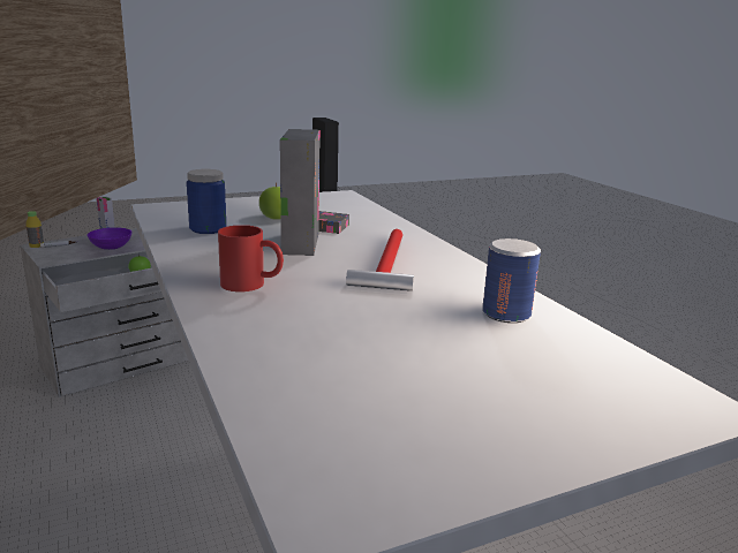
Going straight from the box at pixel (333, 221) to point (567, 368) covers 65.1 centimeters.
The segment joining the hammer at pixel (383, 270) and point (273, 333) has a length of 25.5 centimeters.
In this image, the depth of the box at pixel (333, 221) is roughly 131.9 centimeters.
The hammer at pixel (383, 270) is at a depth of 105.0 centimeters.
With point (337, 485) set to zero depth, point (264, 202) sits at 79.8 centimeters.
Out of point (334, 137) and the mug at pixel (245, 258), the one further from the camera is point (334, 137).
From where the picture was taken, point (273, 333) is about 86.8 centimeters away.
